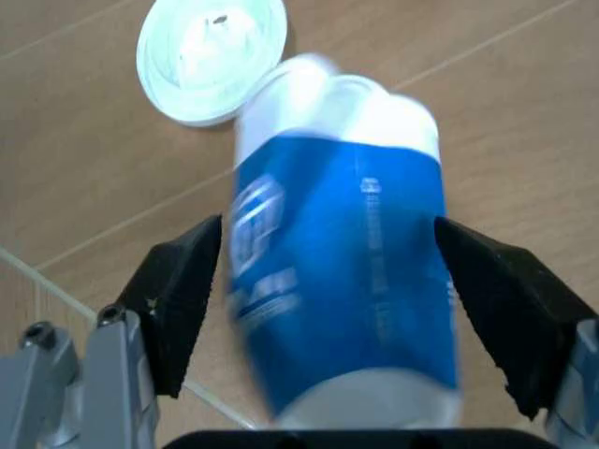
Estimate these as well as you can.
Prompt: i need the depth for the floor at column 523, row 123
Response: Approximately 18.0 centimeters.

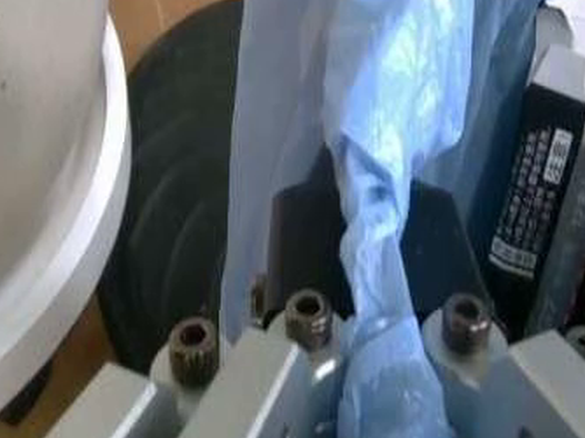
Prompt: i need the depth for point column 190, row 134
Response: Approximately 49.8 centimeters.

